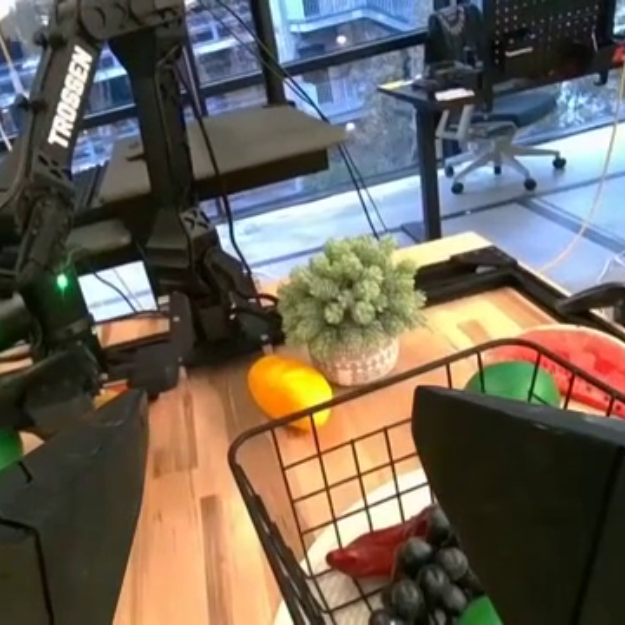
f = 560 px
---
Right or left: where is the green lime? Right
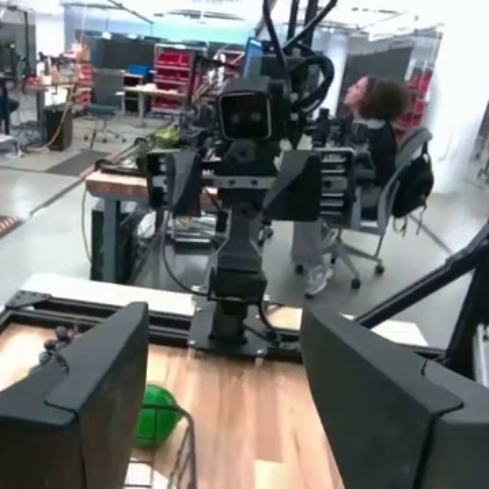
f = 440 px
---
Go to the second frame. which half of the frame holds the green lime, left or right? Left
